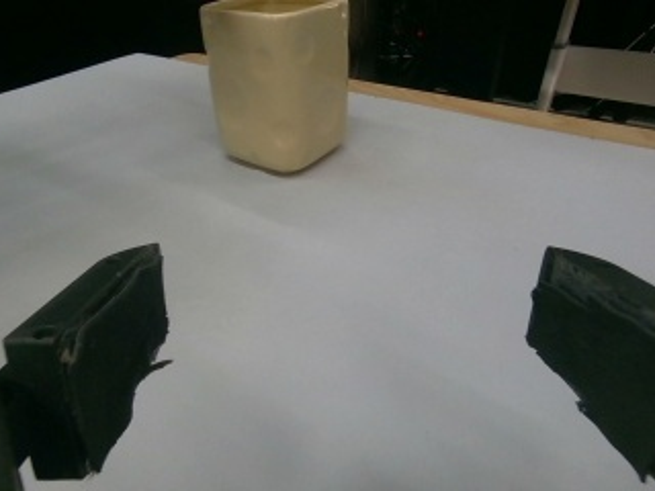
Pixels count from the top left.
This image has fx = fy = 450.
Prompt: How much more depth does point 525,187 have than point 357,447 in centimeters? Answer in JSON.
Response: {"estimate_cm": 14.9}

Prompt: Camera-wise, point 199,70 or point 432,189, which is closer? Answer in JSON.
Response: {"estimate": "point 432,189"}

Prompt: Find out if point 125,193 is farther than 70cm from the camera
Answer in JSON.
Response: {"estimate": false}

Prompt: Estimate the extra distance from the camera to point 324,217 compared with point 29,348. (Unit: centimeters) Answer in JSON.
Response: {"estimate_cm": 23.0}

